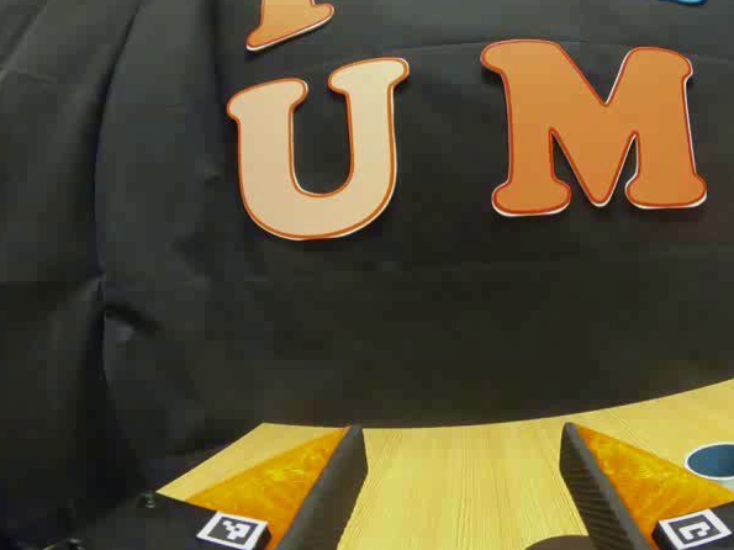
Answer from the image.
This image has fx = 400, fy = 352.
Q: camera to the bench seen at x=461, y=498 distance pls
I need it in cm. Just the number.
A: 37.0
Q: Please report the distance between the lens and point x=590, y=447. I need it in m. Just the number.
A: 0.105
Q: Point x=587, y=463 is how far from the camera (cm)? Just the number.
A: 9.6
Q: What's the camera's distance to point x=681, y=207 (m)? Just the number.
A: 0.527
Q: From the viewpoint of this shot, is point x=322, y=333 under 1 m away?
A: Yes.
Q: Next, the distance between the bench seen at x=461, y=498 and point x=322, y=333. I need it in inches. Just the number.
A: 16.3
